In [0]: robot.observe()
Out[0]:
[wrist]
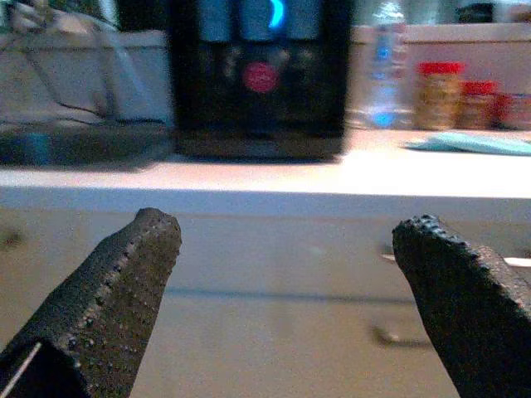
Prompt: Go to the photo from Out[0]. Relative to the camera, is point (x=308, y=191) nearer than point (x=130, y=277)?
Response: no

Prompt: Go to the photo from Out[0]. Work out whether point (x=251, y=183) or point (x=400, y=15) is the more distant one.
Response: point (x=400, y=15)

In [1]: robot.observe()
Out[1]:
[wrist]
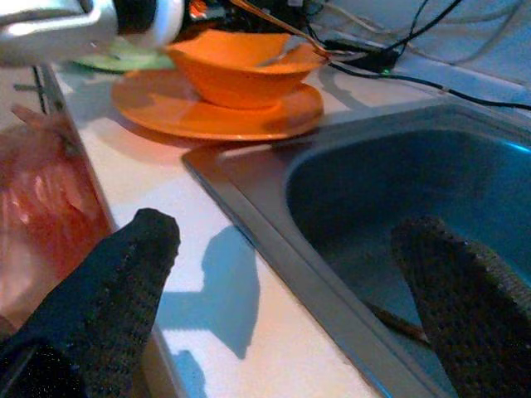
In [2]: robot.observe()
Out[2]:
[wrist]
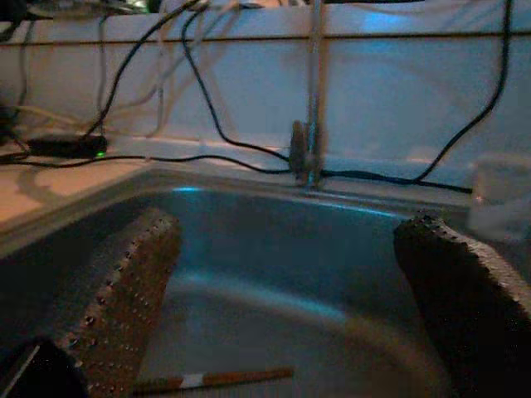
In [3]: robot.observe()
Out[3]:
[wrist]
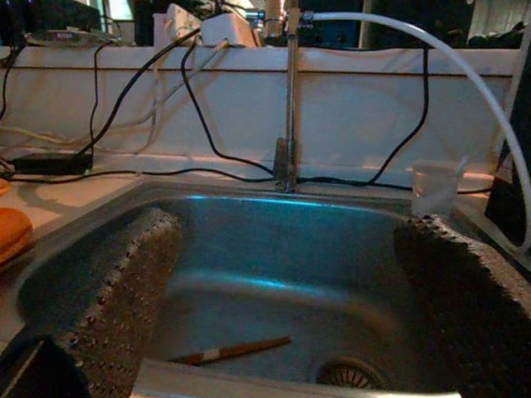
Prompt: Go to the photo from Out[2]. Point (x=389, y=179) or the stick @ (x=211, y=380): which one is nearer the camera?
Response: the stick @ (x=211, y=380)

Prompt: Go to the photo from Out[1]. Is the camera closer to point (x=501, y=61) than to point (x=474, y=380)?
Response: no

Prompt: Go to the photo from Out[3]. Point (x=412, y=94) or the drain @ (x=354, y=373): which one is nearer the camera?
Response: the drain @ (x=354, y=373)

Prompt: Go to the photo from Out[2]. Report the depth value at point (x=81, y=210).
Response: about 15.8 in

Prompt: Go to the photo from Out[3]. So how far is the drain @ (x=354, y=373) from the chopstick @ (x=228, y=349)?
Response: about 6.7 in

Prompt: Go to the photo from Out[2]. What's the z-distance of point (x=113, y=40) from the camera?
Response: about 21.1 in

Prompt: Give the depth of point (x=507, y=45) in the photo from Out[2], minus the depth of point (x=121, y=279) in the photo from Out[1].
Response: 11.8 in

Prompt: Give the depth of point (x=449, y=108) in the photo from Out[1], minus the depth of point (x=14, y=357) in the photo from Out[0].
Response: 15.7 in

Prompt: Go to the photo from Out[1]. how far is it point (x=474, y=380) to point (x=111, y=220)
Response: about 7.8 in

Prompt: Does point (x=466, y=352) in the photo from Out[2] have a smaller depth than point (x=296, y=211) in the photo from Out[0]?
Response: yes

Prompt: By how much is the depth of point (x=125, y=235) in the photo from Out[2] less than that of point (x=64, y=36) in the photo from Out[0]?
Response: 28.9 in

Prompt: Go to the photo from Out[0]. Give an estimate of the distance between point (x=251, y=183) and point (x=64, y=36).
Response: about 28.6 in

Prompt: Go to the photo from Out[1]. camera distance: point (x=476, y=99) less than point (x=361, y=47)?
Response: yes

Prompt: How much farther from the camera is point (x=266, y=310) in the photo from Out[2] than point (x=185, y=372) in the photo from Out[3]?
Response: 10.3 in

